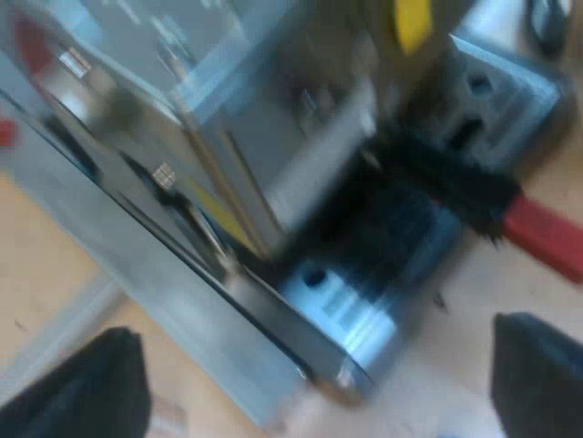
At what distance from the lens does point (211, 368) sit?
41.9cm

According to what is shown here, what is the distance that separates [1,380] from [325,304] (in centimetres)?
29.4

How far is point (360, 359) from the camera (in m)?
0.397

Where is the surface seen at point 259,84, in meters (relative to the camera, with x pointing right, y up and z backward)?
(-0.013, 0.049, -0.184)

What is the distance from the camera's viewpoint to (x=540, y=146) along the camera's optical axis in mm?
460

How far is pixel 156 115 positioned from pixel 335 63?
71 mm

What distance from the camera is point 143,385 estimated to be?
11.9cm

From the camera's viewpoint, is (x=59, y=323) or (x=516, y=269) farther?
(x=59, y=323)

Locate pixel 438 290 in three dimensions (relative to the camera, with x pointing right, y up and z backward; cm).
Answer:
(11.7, -4.8, -46.4)

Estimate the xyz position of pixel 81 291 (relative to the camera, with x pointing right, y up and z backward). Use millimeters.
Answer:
(-203, -55, -519)

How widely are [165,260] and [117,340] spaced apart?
370 mm

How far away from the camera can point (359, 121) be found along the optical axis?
9.65 inches

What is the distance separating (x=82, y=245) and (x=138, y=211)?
5.8cm

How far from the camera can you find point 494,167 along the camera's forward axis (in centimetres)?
43.9

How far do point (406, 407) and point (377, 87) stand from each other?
0.276 meters

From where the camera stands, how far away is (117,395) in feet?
0.341

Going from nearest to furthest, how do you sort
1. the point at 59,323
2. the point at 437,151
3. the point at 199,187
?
the point at 199,187 < the point at 437,151 < the point at 59,323

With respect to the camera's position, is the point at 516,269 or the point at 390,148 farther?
the point at 516,269

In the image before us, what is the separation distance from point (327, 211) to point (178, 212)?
0.134 meters

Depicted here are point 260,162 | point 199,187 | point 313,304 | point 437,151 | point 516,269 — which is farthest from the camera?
point 516,269

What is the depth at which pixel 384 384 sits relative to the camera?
0.439 m

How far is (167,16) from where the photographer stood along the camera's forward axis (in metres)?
0.183

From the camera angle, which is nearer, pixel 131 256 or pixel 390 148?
pixel 390 148
